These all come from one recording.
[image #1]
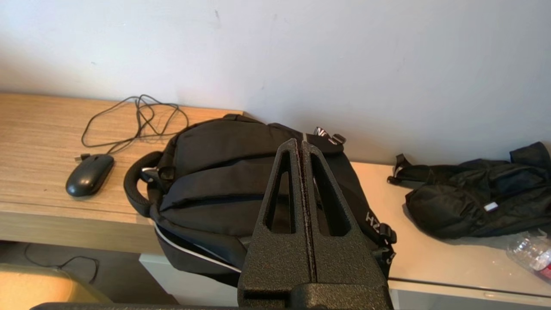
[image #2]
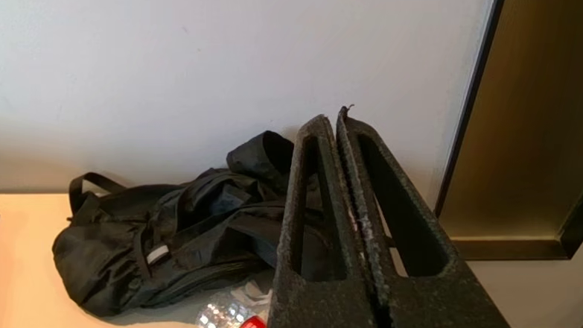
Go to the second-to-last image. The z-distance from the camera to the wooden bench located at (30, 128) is 28.4 inches.
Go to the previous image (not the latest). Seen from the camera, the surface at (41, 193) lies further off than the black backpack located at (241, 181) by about 6.1 inches.
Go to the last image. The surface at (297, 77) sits 25.8 inches from the camera.
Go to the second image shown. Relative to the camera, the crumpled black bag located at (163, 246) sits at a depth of 25.2 inches.
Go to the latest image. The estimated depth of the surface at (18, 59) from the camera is 25.1 inches.
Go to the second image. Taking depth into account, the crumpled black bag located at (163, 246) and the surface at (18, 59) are 12.8 inches apart.
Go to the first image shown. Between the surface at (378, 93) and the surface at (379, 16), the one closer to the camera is the surface at (379, 16).
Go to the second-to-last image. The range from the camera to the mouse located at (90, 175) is 23.2 inches.
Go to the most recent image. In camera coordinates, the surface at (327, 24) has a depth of 23.5 inches.
